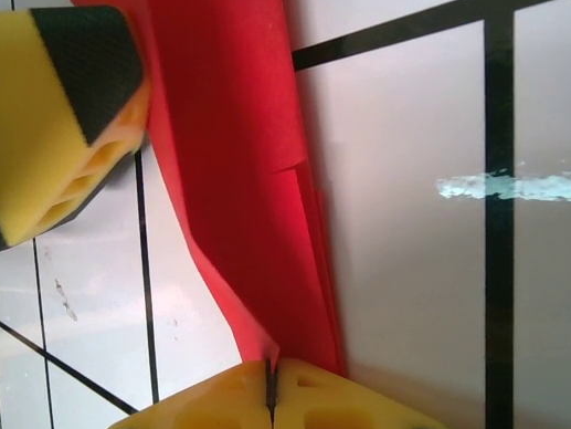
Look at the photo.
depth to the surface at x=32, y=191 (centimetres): 10
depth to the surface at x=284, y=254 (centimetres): 9
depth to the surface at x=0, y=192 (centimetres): 10
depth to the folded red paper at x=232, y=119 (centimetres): 9
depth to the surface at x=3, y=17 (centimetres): 9
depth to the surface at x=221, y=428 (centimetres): 7
